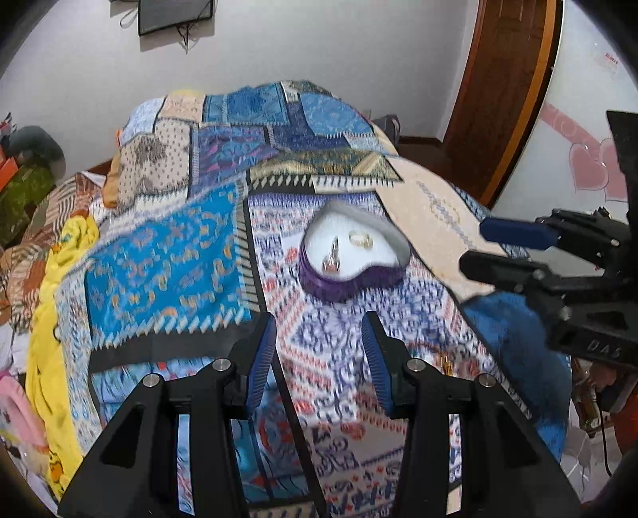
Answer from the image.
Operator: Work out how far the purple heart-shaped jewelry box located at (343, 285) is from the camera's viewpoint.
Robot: 0.191 meters.
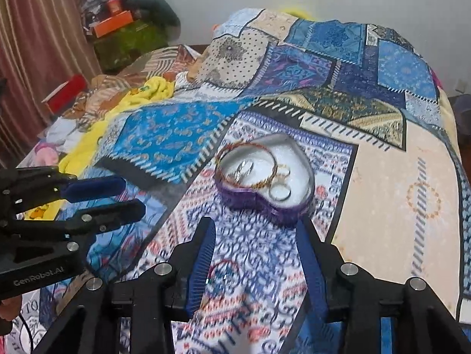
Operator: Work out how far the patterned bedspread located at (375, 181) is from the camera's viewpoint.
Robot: 0.258 meters.
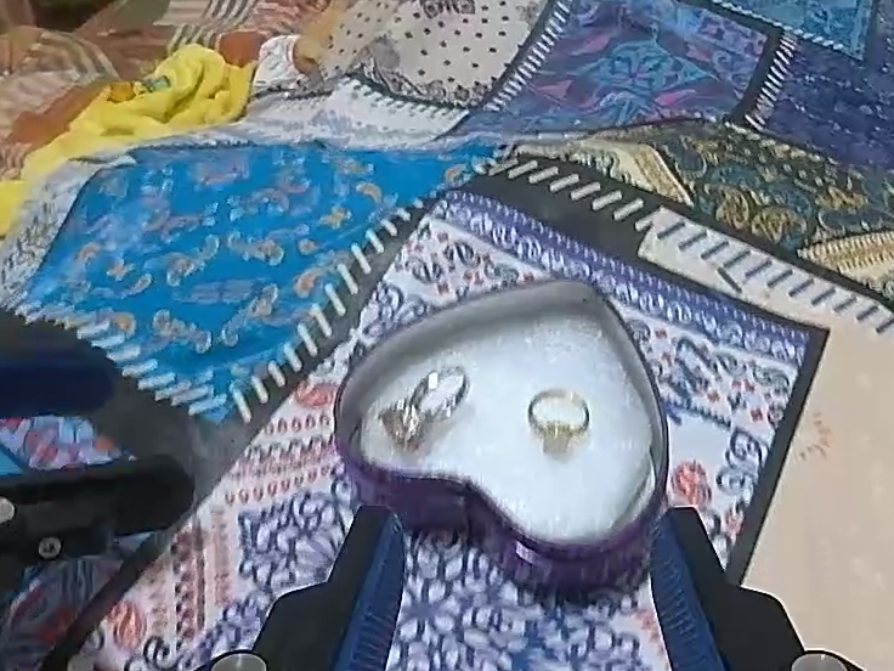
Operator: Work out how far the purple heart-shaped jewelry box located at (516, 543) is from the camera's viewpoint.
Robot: 0.202 meters.
